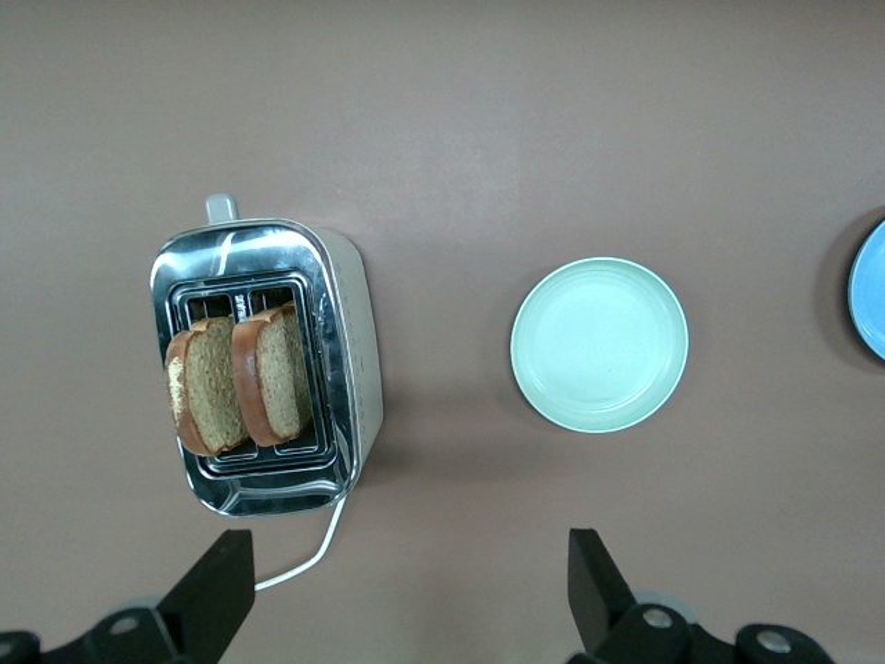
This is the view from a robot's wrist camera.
Which border of the frame, right or left, lies nearest the toaster?
(1) right
(2) left
(2)
Should someone who says the toaster appears left of the gripper in the wrist camera view be corrected?
(1) yes
(2) no
(2)
